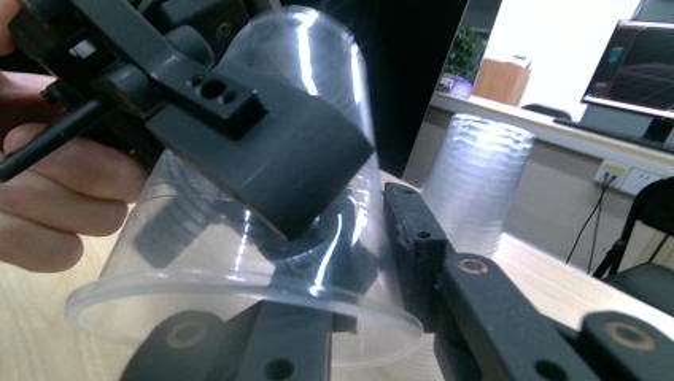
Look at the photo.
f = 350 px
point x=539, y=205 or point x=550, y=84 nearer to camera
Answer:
point x=539, y=205
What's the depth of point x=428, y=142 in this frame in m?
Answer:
1.91 m
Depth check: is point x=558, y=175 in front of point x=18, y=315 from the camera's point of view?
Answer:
nope
